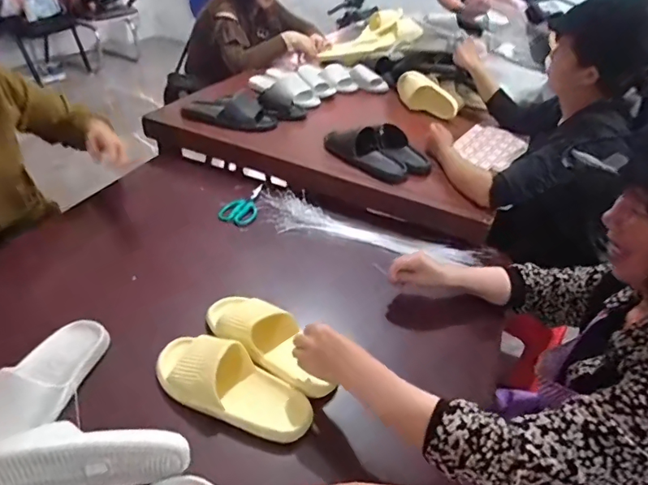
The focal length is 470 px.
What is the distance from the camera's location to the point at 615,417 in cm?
52.4

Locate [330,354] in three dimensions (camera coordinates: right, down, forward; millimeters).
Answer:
(10, 155, 652)

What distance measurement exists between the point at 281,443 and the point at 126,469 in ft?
0.682

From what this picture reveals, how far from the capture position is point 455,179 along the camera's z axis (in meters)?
1.172

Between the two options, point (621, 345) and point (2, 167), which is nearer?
point (621, 345)

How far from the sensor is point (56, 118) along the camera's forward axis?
1.117 metres

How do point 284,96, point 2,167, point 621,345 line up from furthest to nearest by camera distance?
point 284,96
point 2,167
point 621,345

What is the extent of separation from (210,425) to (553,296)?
653 millimetres

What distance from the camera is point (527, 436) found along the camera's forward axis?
54.0 centimetres

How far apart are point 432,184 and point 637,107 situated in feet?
1.502

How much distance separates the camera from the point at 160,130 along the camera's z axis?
1318 mm

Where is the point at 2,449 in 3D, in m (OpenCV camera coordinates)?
(-0.372, 0.240, 0.543)

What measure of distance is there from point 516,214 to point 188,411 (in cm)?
82.7

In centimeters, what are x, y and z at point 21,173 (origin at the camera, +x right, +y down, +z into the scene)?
(-71.6, -16.4, 111.0)

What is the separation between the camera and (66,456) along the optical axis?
22.13 inches

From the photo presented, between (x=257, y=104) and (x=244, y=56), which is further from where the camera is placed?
(x=244, y=56)

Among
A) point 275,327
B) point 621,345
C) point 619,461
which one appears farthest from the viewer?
point 275,327

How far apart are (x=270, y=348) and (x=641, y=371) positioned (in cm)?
50.5

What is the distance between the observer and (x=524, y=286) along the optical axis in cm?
90.2

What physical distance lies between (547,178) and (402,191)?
1.026ft

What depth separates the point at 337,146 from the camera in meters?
1.229

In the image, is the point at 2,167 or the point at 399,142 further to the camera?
the point at 399,142

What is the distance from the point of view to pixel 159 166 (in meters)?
1.326
